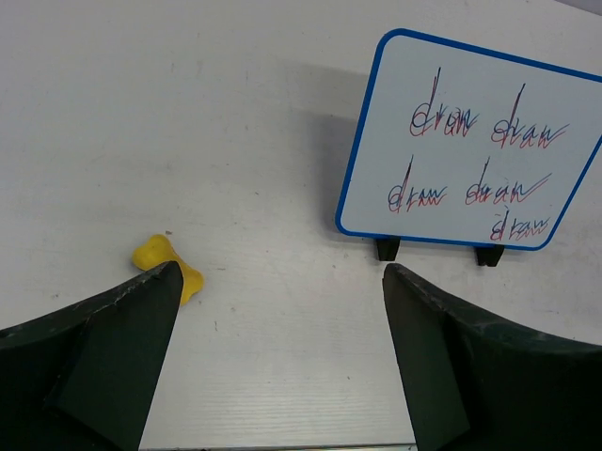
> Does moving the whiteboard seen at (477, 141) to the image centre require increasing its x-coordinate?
no
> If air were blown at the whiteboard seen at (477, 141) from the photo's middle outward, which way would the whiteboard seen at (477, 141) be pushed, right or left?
right
